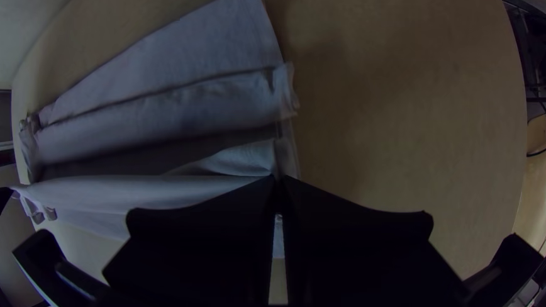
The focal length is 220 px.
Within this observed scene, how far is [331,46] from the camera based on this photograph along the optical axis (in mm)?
145

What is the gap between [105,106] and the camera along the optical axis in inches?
7.04

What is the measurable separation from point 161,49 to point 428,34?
24.0cm

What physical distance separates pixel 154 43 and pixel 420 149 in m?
0.256

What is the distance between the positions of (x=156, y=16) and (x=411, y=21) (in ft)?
0.781

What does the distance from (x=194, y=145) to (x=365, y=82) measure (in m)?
0.140

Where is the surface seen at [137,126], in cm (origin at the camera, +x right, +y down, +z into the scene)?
(-12.1, -2.0, 16.5)

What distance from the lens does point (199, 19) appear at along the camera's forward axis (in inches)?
5.94

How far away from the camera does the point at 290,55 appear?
0.150 metres

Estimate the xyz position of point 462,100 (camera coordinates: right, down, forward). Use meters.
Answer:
(0.172, -0.040, 0.135)

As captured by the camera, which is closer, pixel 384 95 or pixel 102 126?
pixel 384 95

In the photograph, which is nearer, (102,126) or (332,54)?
(332,54)

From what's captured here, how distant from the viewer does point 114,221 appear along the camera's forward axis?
0.189m

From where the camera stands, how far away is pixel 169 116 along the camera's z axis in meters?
0.159

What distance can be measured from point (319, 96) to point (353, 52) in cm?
4.5

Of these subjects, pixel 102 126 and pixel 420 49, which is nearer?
pixel 420 49

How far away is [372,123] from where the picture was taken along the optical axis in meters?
0.152

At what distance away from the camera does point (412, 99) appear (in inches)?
5.66

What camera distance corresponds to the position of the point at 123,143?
0.567ft

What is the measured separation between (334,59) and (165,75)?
0.139 metres

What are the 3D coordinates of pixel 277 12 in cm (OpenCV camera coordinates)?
(0.3, -11.1, 14.5)
